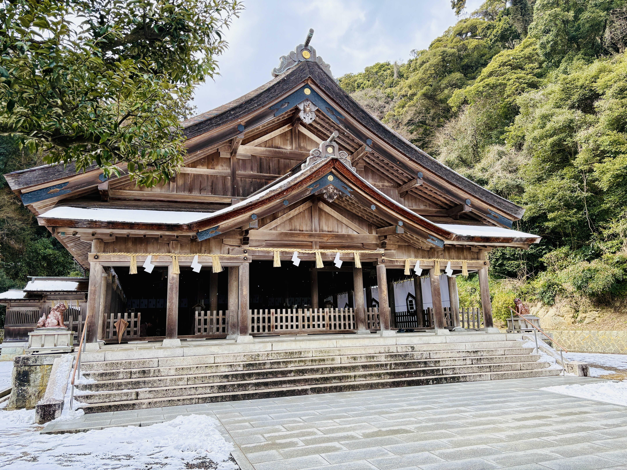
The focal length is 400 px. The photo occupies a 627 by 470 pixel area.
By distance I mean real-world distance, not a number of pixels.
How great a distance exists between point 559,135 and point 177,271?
2373 centimetres

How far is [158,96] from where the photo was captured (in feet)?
15.3

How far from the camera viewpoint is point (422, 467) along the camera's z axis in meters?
3.86

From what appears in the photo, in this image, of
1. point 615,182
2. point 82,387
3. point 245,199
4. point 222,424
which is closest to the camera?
point 222,424

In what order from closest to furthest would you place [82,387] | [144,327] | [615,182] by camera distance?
[82,387], [144,327], [615,182]

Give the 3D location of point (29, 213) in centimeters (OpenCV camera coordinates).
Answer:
(-2475, -190, 3488)

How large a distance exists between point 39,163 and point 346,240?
32.8 meters

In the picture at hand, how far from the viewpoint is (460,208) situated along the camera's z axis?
14023 mm

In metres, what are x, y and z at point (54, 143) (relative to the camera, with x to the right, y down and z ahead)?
(-2.70, -0.95, 4.16)

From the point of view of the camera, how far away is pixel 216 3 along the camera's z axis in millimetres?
5340

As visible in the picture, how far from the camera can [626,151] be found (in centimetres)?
2059

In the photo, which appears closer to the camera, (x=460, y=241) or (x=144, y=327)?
(x=460, y=241)

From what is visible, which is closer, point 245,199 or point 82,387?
point 82,387

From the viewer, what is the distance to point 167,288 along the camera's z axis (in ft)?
45.7

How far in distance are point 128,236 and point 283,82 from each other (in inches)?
243

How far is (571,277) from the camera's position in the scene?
20.6m

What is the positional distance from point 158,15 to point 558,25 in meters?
36.8

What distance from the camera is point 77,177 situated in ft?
32.1

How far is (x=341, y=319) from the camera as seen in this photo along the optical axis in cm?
1222

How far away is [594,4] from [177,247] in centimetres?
3729

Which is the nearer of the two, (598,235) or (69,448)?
(69,448)

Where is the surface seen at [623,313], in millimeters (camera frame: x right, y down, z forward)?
(14618, 3721, 18844)

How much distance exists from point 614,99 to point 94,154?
26.5m
